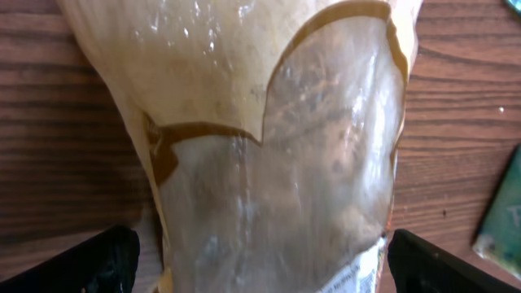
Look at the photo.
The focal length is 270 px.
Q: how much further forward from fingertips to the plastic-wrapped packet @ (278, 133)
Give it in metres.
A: 0.006 m
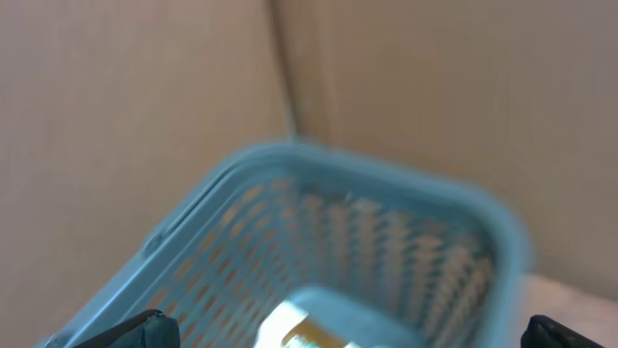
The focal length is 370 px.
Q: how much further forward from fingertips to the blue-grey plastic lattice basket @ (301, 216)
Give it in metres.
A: 0.321 m
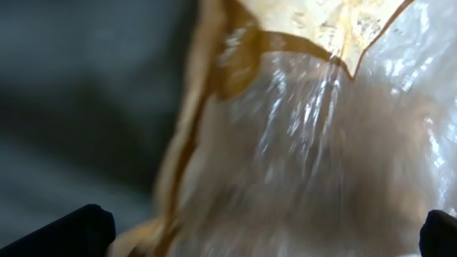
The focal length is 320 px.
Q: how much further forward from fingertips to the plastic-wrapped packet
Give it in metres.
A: 0.029 m
